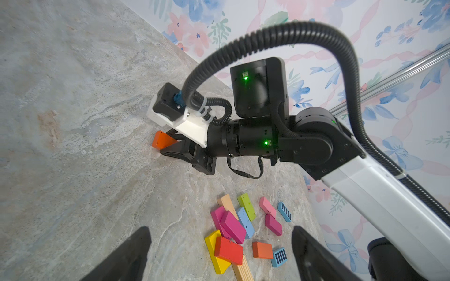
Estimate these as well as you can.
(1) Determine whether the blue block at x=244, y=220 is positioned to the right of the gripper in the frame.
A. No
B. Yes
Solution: B. Yes
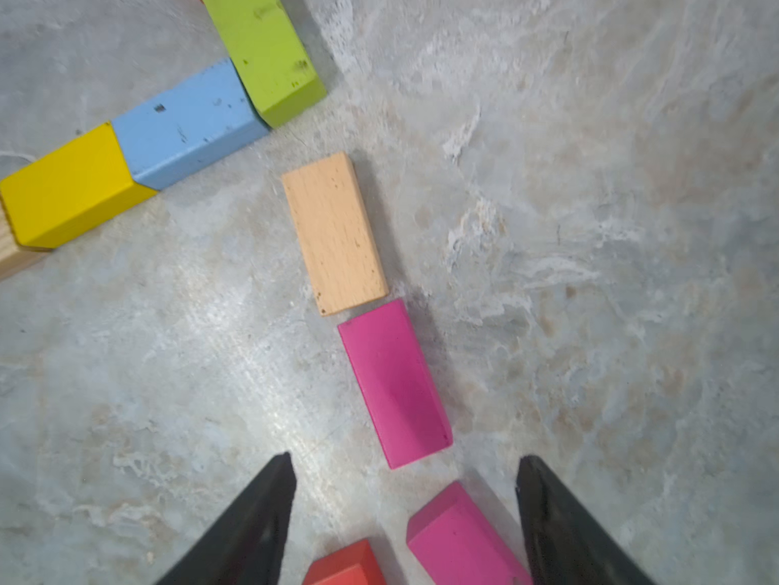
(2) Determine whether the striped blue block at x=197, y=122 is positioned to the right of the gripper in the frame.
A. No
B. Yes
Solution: A. No
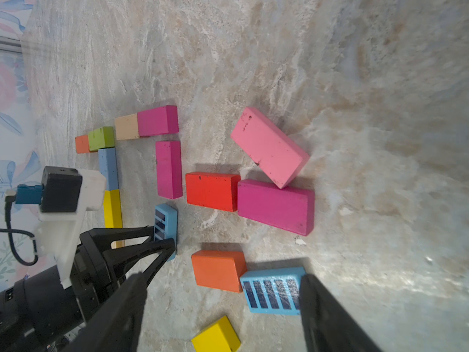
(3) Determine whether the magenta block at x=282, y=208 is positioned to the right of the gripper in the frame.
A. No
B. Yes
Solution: B. Yes
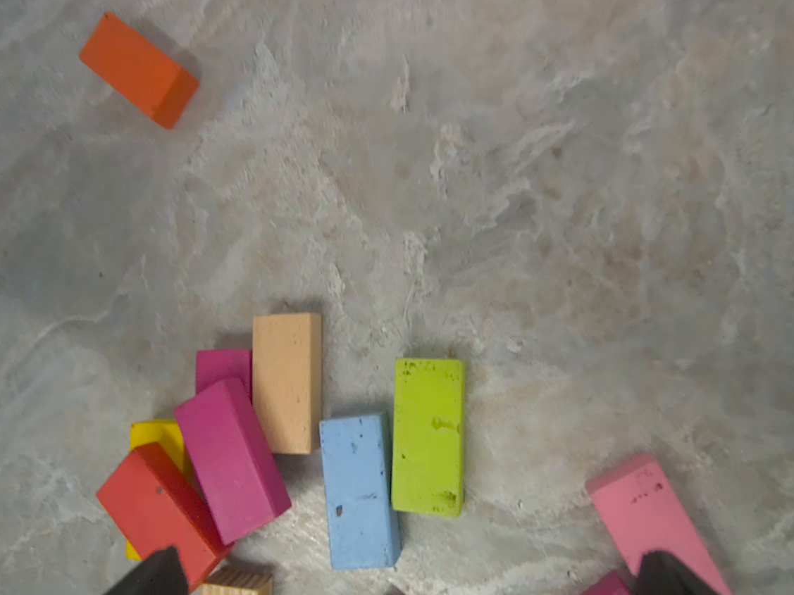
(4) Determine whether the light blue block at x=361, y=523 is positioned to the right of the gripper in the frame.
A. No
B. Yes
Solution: A. No
